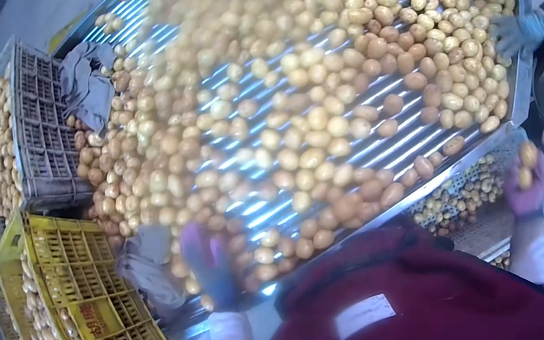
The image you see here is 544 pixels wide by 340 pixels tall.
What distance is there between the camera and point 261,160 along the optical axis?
22.64 inches

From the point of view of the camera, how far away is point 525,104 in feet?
1.388

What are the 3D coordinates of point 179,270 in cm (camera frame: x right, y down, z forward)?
(-21.6, 22.5, 58.0)

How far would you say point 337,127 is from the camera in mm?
533

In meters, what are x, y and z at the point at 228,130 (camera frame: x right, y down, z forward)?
(-0.094, -0.081, 0.581)

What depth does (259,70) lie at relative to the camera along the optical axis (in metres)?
0.571

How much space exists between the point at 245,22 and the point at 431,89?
42.4cm

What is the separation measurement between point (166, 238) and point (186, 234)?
0.378 feet

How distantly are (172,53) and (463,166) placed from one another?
0.670m

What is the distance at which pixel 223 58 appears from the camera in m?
0.577

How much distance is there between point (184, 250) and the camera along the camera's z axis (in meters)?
0.531

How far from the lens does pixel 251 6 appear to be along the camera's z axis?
53.0 cm

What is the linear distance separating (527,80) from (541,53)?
0.335 feet

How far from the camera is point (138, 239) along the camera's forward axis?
613mm

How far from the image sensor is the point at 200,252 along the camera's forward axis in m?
0.502

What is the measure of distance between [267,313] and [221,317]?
10.8cm

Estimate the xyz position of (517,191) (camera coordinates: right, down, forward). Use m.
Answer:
(0.443, 0.055, 0.367)
